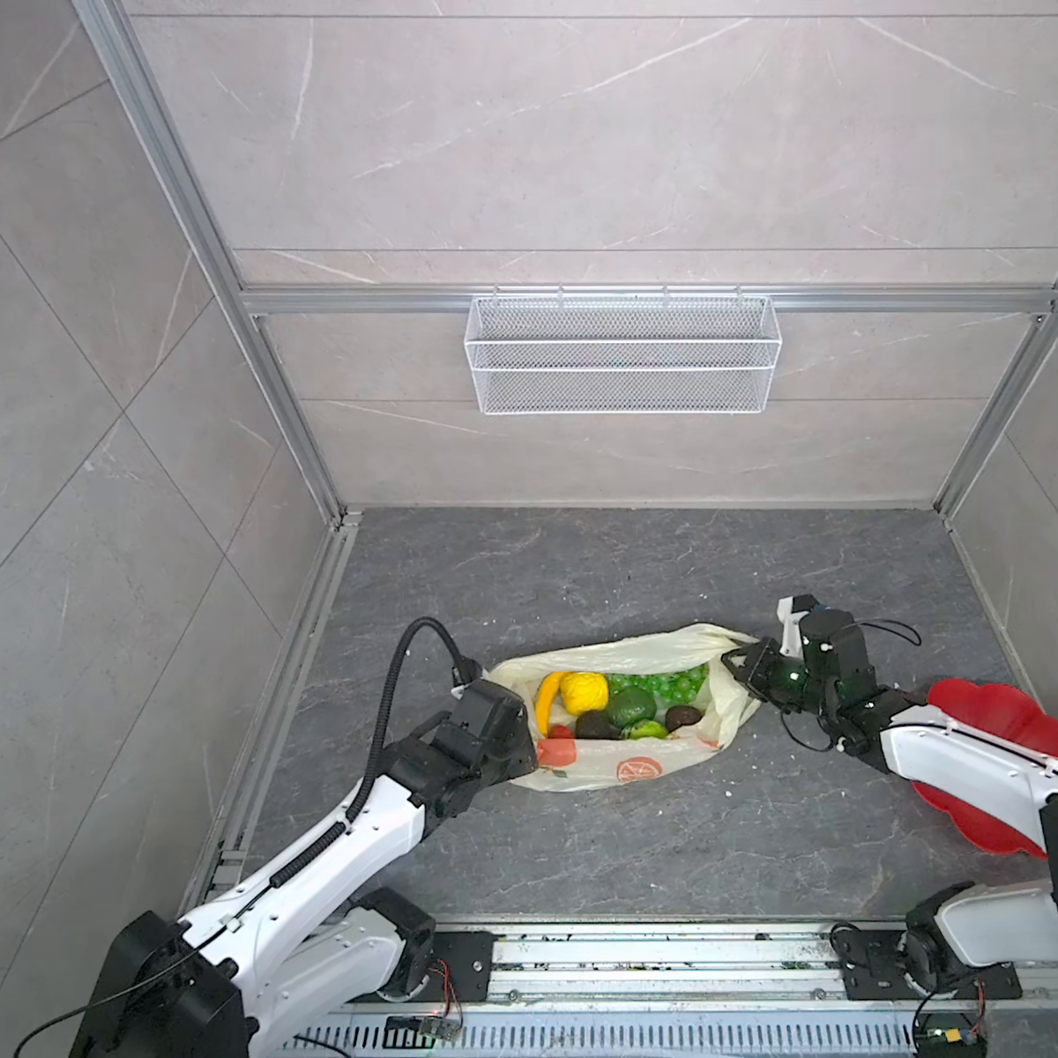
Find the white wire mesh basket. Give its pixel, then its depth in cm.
(669, 361), 90.2 cm
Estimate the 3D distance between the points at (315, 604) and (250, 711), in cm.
20.3
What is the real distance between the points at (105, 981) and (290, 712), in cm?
59.3
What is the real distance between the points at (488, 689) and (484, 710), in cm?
2.1
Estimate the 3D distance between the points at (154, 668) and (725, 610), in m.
0.811
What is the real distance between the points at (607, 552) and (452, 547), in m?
0.282
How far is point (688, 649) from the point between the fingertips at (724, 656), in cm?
5.6
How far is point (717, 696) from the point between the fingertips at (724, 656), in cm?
6.9
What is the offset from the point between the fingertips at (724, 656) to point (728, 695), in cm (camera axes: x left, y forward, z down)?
0.4, -5.4, 4.2
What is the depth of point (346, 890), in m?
0.506
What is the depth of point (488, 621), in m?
1.074
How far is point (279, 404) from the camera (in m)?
1.047
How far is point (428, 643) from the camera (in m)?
1.043
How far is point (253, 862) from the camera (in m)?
0.831
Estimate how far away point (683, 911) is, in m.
0.794
